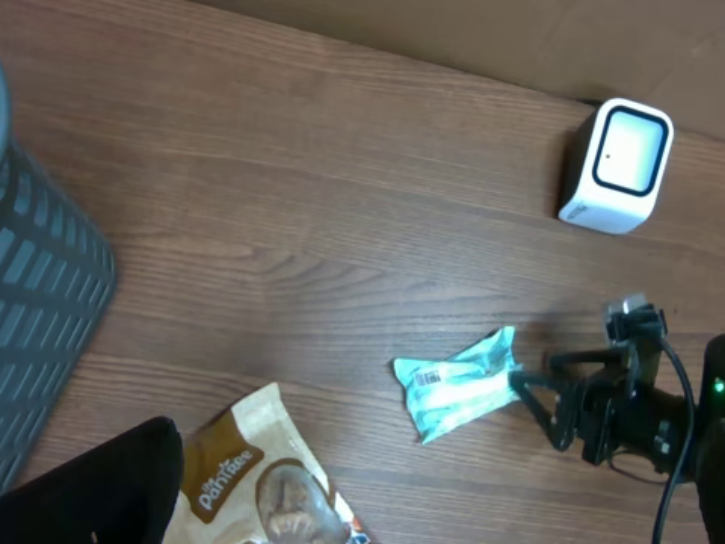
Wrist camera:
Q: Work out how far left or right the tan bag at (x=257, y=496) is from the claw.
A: left by 14.7 centimetres
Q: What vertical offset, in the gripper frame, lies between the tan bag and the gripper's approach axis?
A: down by 27.0 centimetres
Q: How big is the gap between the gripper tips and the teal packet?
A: ~40.1 centimetres
